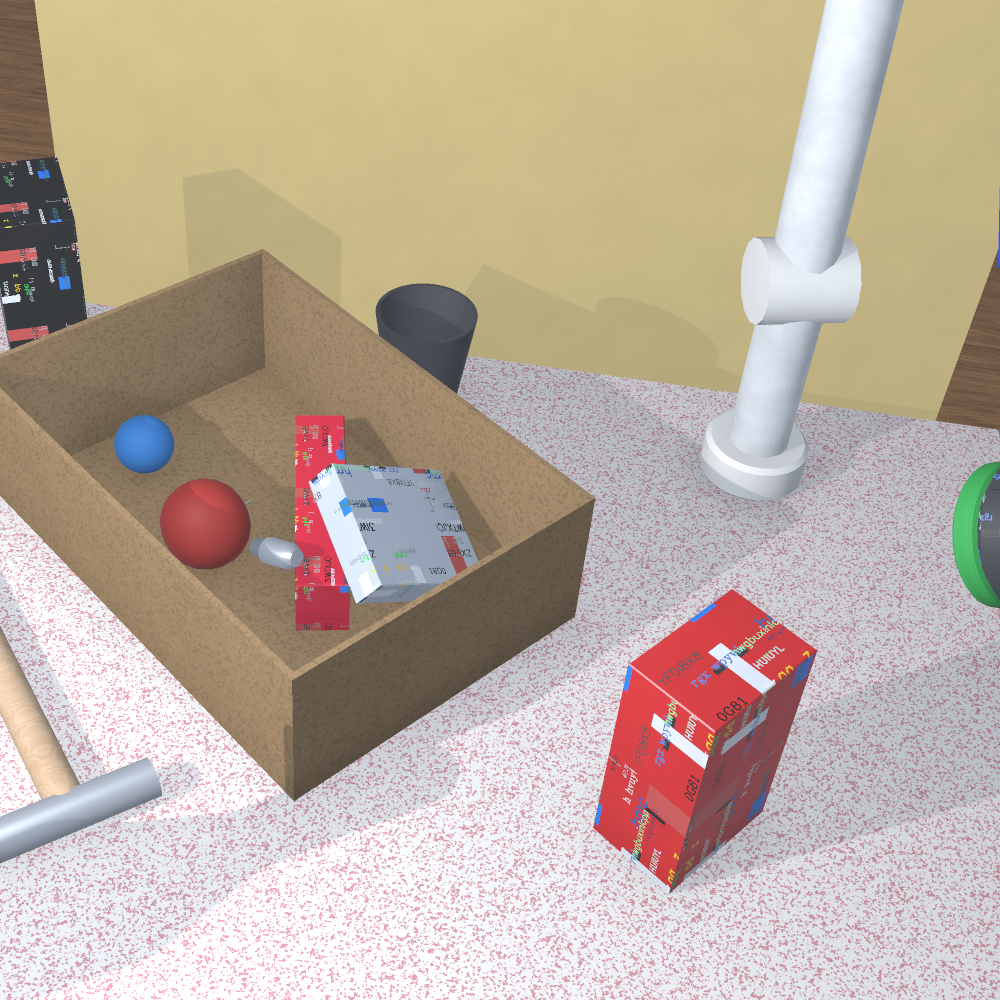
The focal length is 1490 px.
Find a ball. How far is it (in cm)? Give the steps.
Location: (144, 444)
Edge pixels: (123, 423), (164, 464)
Apparent size = sqrt((164 - 123)^2 + (464 - 423)^2) = 58 px
True size ≈ 4.4 cm
Depth = focal length * true size / apparent size = 1490 * 4.4 / 58 = 113.0 cm
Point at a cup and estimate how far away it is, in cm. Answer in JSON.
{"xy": [429, 323], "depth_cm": 127.2}
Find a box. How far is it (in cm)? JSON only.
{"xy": [392, 529], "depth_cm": 104.1}
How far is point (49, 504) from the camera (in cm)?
107.0
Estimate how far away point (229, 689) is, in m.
0.96
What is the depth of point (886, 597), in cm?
114.6
